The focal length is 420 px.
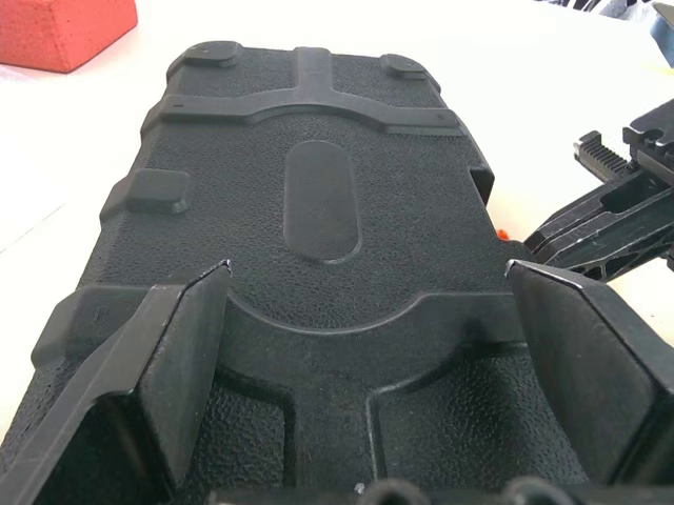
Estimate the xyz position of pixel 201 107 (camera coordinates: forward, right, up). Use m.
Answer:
(0.159, -0.052, 0.056)

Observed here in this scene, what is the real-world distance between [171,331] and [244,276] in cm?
4.3

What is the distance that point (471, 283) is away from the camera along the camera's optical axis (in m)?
0.116

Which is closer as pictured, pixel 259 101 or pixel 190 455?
pixel 190 455

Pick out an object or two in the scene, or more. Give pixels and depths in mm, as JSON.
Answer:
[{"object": "lid", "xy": [321, 200], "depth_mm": 133}]

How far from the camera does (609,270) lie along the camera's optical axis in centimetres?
15.0

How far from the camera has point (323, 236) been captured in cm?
12.2

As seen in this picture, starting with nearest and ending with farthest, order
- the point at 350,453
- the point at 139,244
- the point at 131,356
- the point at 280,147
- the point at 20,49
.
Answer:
the point at 131,356, the point at 350,453, the point at 139,244, the point at 280,147, the point at 20,49

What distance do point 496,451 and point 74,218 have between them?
0.624 feet

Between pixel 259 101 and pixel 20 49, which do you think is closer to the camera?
pixel 259 101

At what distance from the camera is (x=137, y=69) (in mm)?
288

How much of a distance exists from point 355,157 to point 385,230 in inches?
1.47

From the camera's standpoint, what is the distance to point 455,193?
0.469 ft

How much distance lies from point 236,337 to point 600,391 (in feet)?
0.239

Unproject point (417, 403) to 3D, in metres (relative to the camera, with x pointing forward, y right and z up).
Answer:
(0.093, 0.018, -0.034)

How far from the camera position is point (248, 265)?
4.43 inches

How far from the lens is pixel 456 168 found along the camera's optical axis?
0.499 ft

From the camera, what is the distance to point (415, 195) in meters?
0.140
